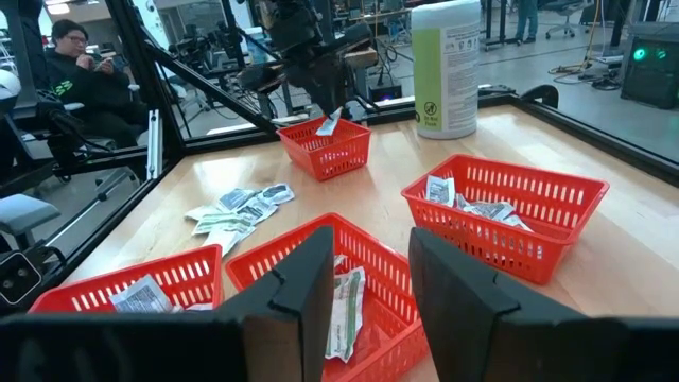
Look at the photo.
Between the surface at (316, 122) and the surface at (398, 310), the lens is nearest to the surface at (398, 310).
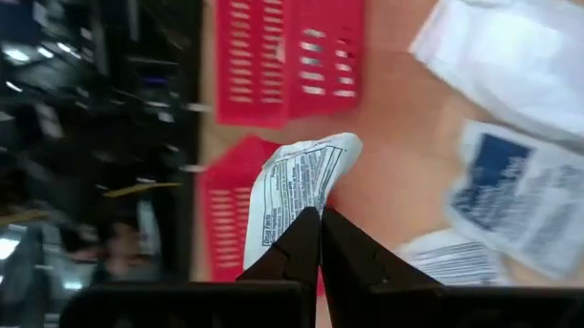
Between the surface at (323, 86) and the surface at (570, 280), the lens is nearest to the surface at (570, 280).
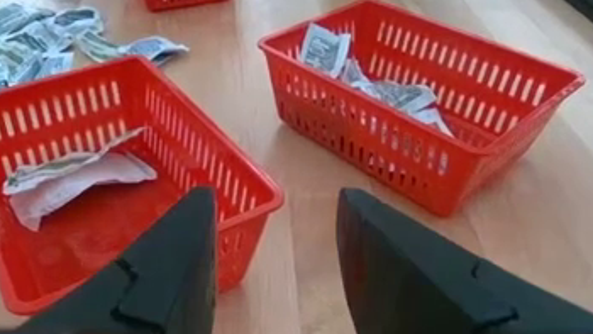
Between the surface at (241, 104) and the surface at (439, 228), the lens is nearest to the surface at (439, 228).
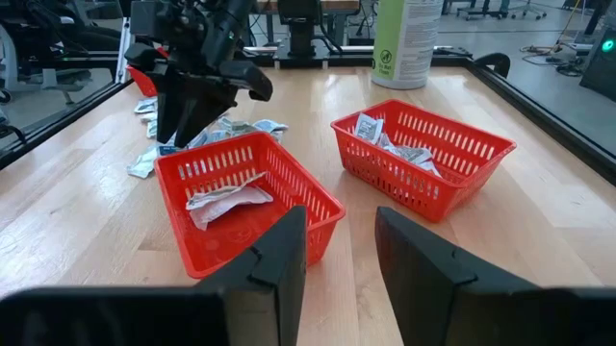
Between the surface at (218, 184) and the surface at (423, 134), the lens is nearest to the surface at (218, 184).
